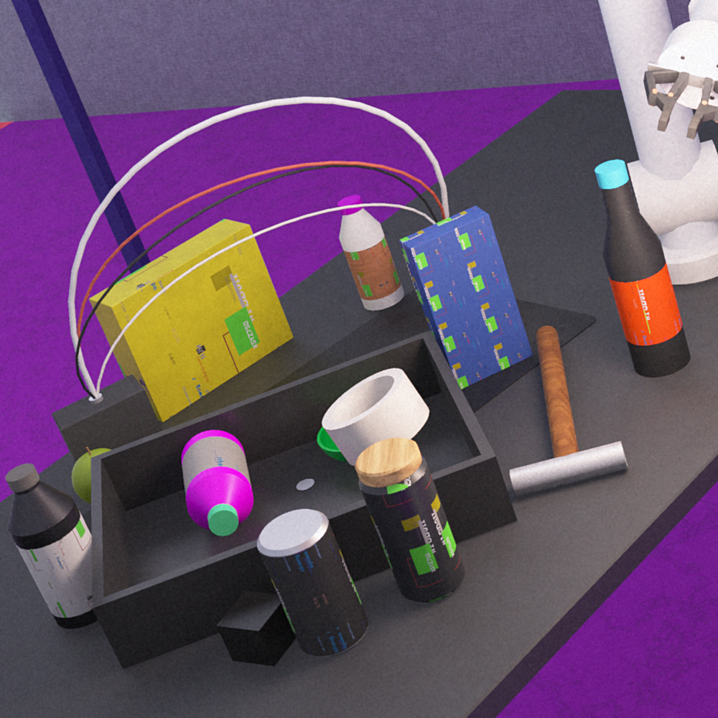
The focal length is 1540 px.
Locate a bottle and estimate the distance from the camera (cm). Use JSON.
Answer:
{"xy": [640, 280], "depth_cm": 155.3}

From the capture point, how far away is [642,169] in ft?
5.697

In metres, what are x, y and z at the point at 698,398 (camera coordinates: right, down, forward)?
(0.342, 0.039, 1.546)

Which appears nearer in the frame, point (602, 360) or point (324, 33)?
point (602, 360)

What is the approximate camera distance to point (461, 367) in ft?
5.594

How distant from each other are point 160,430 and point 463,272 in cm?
41.4

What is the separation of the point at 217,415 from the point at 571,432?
399 millimetres

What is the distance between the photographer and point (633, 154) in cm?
214.2

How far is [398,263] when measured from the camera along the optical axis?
6.814ft

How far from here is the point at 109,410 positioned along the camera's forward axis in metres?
1.774

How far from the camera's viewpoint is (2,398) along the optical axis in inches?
154.70

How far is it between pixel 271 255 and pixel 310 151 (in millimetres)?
758

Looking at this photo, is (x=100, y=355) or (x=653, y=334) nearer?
(x=653, y=334)

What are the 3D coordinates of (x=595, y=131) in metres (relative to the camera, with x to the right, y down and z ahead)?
(0.348, -0.336, 2.263)

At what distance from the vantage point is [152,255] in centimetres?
448.7

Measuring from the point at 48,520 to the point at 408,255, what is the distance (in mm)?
474

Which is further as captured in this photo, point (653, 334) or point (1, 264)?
point (1, 264)

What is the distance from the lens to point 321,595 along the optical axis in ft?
4.391
